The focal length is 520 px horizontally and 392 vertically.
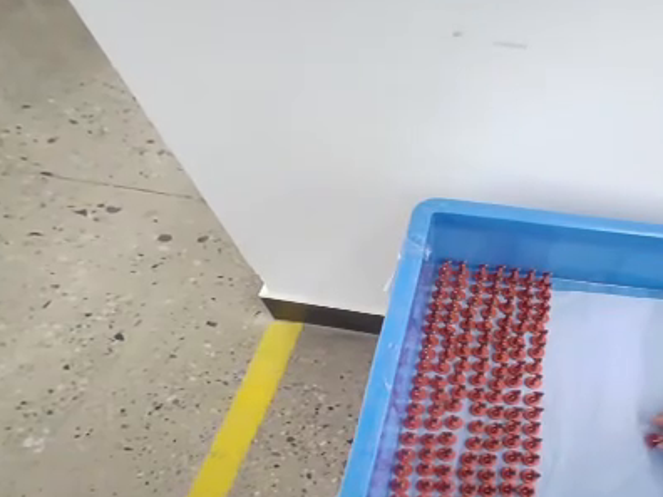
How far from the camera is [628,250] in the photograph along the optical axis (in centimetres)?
53.1

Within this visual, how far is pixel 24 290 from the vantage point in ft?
4.622

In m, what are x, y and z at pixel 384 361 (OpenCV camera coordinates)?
(0.038, 0.120, 0.423)

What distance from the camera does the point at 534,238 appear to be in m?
0.550

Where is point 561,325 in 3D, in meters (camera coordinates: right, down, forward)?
(0.244, 0.102, 0.530)

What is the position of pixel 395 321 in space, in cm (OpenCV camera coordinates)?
(5.1, 8.0, 44.8)

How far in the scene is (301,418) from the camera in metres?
1.017

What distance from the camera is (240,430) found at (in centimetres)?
103.6

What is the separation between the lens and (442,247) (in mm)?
586

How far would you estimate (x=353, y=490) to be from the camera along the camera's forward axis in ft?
1.155

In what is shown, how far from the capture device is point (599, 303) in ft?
1.756

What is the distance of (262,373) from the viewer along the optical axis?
1.103m
